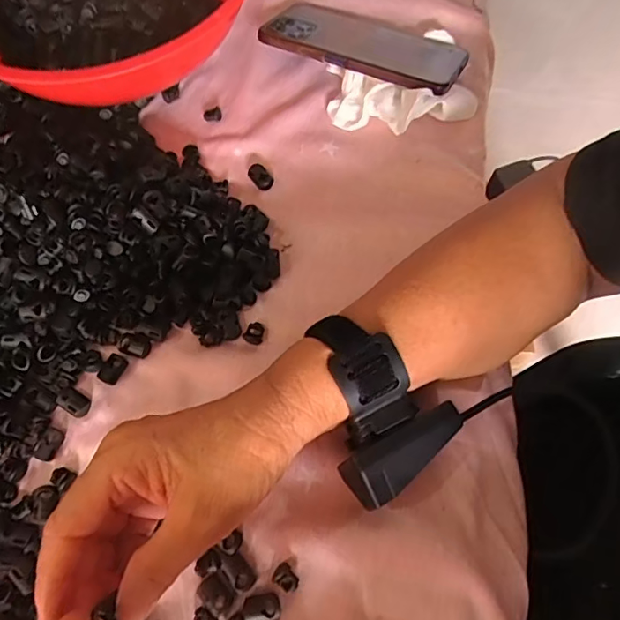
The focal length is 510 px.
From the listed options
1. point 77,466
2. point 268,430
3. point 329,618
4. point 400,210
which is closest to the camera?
point 268,430

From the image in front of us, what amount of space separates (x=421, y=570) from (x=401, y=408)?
8.9cm

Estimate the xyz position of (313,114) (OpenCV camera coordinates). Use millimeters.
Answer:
(2, -159, 415)

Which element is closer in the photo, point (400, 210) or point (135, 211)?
point (135, 211)

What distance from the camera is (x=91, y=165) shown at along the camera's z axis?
343 millimetres

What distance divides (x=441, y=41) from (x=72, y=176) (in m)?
0.32

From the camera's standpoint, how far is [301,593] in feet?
0.92

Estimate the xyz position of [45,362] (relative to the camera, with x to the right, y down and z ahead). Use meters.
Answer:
(-0.173, 0.035, 0.321)

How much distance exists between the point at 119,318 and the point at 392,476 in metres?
0.20

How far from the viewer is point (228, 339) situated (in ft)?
1.11

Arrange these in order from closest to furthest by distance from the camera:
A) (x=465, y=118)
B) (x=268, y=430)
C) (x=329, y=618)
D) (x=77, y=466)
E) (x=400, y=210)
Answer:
(x=268, y=430) < (x=329, y=618) < (x=77, y=466) < (x=400, y=210) < (x=465, y=118)

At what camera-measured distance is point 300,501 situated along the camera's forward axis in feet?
0.98

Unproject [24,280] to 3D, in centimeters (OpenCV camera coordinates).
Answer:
(-18.1, -1.8, 31.0)

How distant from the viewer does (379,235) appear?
0.37 meters

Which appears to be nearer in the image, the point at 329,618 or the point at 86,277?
the point at 329,618

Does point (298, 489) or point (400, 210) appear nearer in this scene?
point (298, 489)

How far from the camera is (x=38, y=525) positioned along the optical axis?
0.29m

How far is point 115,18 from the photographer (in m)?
0.37

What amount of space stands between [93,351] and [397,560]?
0.746ft

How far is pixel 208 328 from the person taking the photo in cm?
33.6

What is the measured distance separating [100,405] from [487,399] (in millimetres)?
243

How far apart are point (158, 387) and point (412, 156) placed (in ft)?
0.82

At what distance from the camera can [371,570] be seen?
0.28 metres
